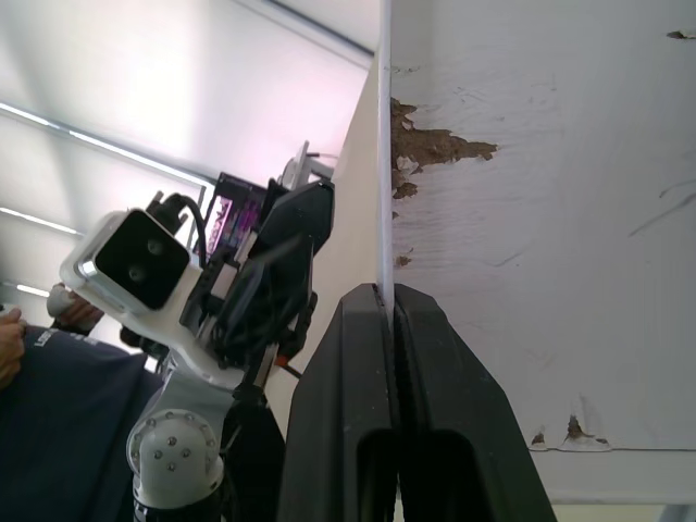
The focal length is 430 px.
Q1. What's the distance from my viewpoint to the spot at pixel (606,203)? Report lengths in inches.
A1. 4.8in, roughly.

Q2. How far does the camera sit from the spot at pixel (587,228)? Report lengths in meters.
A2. The camera is 0.119m from the spot at pixel (587,228).

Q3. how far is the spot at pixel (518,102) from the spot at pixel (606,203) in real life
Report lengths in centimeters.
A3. It's about 4.0cm.

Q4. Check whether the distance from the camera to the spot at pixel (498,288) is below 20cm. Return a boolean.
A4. true

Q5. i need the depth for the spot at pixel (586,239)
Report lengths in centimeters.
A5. 11.7cm, roughly.

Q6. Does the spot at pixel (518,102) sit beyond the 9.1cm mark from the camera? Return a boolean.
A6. true

